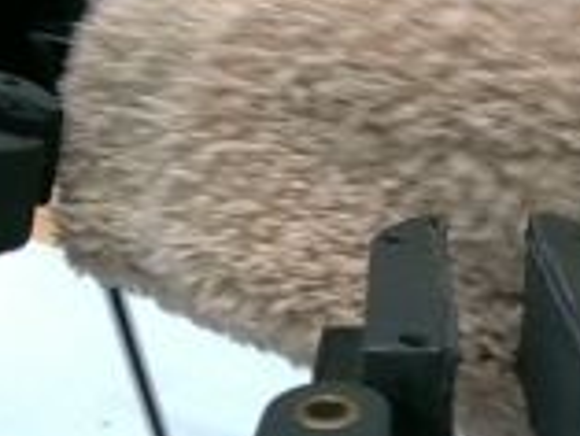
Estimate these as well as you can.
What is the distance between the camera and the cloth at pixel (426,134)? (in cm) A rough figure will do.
13 centimetres
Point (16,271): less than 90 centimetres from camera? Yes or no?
Yes
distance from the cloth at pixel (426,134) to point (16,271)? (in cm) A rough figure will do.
52 centimetres
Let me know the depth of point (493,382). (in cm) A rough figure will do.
10 centimetres
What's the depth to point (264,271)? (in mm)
138 millimetres
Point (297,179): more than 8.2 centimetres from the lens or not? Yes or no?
Yes
